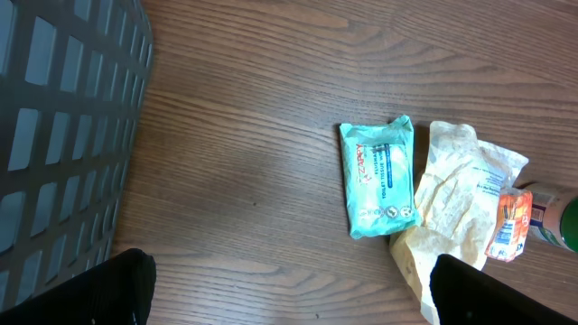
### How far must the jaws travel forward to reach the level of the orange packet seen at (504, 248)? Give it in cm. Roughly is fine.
The orange packet seen at (504, 248) is 17cm ahead.

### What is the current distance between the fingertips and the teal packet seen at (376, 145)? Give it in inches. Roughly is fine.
approx 9in

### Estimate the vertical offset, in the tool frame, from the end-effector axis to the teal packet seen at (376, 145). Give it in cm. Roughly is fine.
You'd move 5cm down.

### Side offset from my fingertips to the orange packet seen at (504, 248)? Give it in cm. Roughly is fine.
Best guess: 23cm right.

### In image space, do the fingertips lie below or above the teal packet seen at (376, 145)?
The fingertips appear below the teal packet seen at (376, 145) in the image.

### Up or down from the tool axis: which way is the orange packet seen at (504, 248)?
You'd move down.

